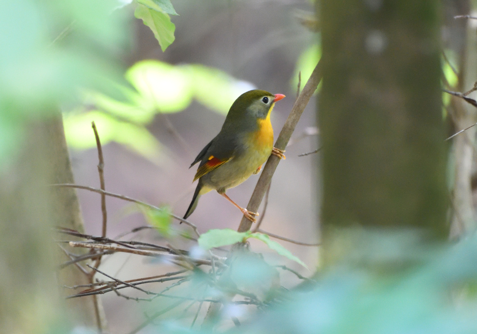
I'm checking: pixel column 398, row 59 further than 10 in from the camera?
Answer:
Yes.
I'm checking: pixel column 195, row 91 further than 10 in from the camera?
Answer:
Yes.
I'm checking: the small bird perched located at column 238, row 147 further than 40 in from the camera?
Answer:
No.
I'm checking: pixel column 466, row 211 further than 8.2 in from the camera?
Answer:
Yes.
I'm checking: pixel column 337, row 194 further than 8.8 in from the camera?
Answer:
Yes.
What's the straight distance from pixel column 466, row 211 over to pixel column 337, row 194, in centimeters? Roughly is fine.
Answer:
19 cm.
